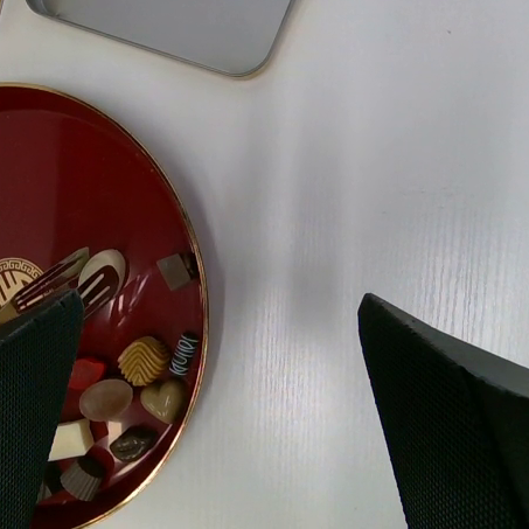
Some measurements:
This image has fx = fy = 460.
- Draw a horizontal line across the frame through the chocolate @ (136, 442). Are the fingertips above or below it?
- The fingertips appear above the chocolate @ (136, 442) in the frame.
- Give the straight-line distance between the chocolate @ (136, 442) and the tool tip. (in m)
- Looks like 0.18 metres.
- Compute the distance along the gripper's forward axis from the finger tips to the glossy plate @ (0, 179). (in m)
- The glossy plate is 0.16 metres ahead.
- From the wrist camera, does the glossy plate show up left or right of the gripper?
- Confirmed: left.
